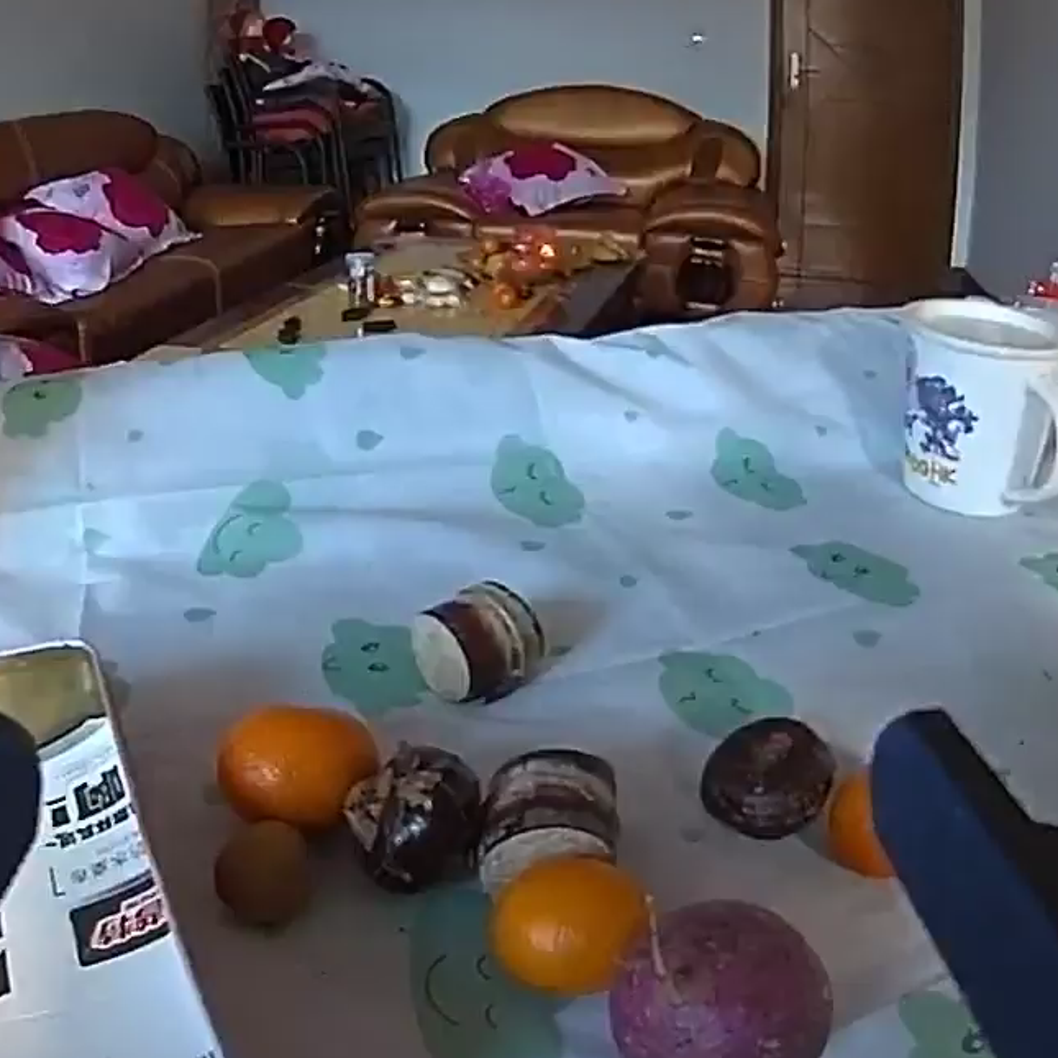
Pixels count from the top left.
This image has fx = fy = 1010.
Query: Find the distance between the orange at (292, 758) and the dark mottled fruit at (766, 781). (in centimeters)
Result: 13.9 centimeters
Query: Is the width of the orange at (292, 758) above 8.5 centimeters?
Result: no
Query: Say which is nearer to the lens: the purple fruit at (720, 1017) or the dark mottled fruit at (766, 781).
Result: the purple fruit
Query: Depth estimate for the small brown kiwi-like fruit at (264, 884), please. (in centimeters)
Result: 24.8 centimeters
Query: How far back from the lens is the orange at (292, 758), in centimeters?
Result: 27.0 centimeters
